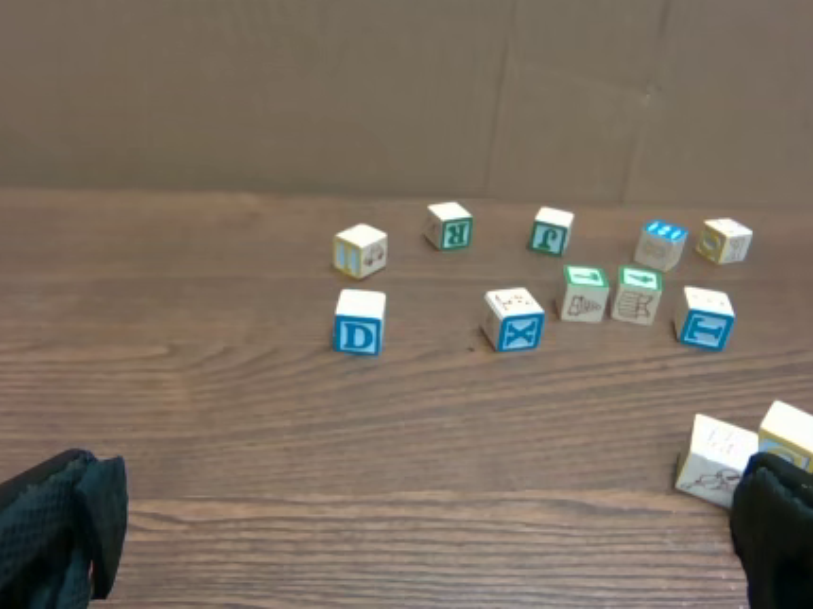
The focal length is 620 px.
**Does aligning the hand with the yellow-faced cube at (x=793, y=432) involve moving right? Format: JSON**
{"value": true}

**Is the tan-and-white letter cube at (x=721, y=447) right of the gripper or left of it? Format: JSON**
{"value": "right"}

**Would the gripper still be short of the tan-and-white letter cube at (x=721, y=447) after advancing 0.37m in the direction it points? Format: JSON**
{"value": false}

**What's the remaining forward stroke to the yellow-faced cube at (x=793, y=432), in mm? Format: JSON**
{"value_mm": 175}

